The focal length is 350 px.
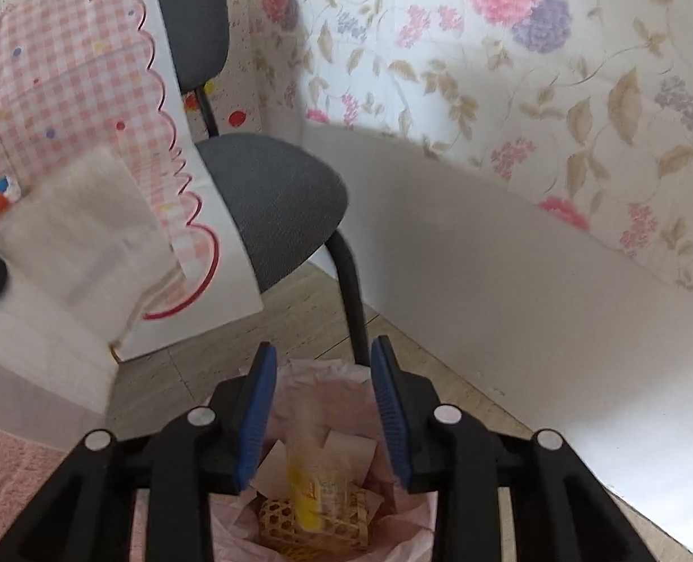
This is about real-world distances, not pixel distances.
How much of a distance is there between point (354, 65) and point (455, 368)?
61.0 centimetres

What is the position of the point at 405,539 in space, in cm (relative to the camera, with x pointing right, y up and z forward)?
(6.0, -24.4, 25.8)

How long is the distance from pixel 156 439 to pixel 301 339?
70.9 centimetres

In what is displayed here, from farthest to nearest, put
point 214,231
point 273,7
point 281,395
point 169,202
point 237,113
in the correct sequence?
1. point 237,113
2. point 273,7
3. point 281,395
4. point 169,202
5. point 214,231

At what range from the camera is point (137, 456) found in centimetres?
6.2

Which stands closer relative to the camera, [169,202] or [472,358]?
[169,202]

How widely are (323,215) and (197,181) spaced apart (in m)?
0.146

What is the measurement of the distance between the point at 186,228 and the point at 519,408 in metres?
0.634

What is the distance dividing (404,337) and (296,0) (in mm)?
748

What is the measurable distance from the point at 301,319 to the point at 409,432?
29.36 inches

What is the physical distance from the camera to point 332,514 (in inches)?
13.37

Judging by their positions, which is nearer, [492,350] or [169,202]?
[169,202]

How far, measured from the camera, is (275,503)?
0.370 m

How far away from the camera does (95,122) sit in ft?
1.243

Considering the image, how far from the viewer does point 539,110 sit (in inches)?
12.94

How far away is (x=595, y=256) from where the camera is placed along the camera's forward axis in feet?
1.160

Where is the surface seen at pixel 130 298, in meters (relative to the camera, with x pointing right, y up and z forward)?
(-0.105, -0.010, 0.146)

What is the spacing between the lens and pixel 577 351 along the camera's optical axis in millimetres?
430

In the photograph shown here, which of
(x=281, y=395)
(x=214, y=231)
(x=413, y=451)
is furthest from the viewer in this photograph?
(x=281, y=395)

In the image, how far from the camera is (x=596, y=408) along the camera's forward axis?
430mm

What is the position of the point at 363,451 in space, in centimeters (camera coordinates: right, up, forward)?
(2.6, -23.1, 43.2)

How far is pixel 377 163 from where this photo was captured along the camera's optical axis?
23.13 inches

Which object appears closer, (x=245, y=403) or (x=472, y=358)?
(x=245, y=403)
